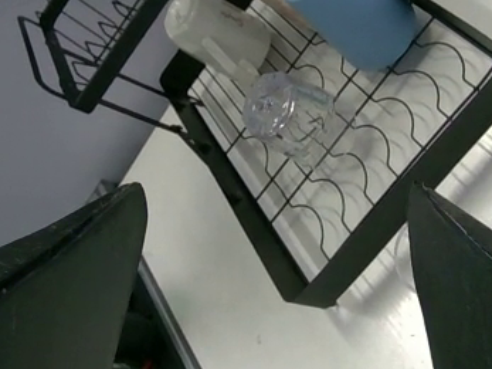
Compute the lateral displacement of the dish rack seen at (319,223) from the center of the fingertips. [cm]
Roughly 2.9 centimetres to the right for the dish rack seen at (319,223).
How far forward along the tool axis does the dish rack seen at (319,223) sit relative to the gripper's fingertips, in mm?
Roughly 215 millimetres ahead of the tips.
